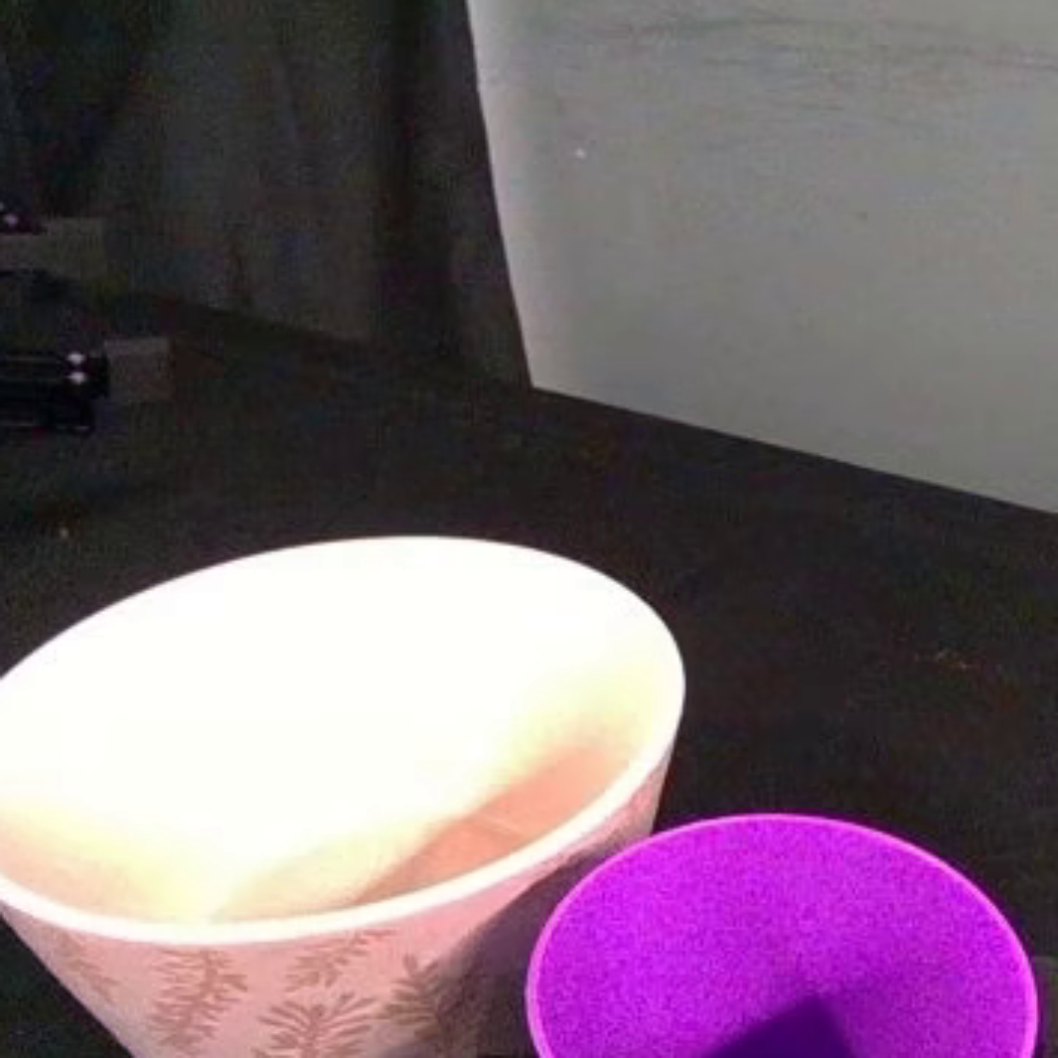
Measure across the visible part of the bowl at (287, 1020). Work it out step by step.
True span ≈ 13.2 cm
Edge pixels: (96, 1017), (563, 562)
Apparent span = √((563 − 96)² + (1017 − 562)²) = 652 px
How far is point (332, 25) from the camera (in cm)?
83.1
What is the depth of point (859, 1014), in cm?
16.2
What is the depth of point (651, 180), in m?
0.872
